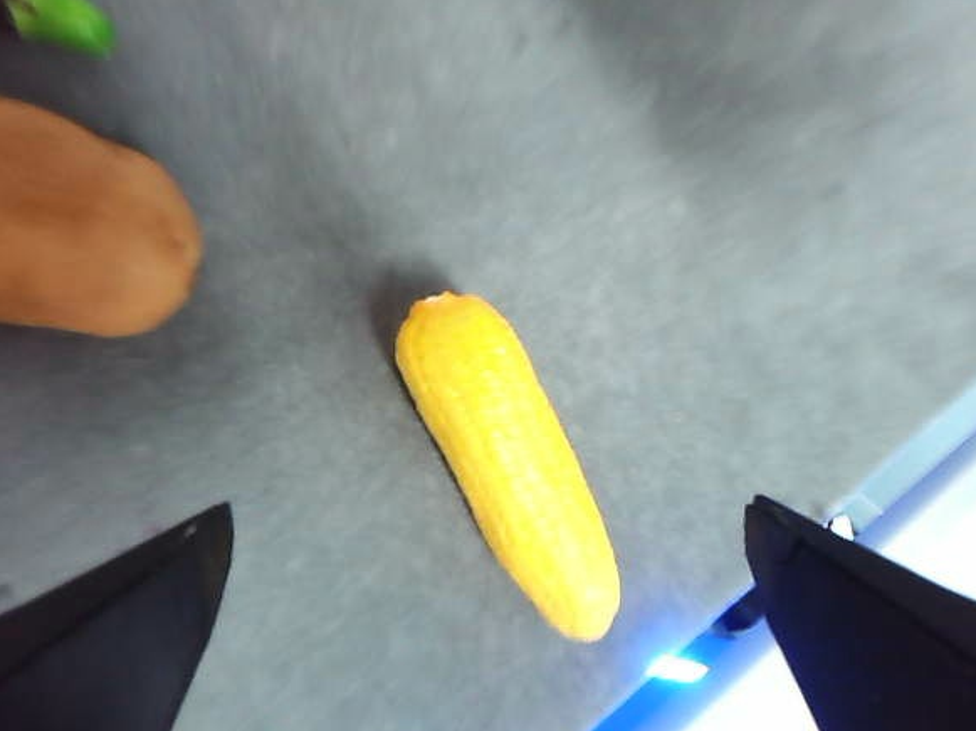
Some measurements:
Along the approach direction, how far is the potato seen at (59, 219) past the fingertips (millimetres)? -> 84
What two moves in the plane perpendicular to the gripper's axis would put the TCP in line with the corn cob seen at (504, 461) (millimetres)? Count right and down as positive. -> 4, 46
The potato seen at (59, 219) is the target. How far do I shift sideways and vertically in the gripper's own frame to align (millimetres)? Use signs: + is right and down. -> -111, -39
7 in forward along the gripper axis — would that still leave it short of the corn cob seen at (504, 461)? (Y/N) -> N
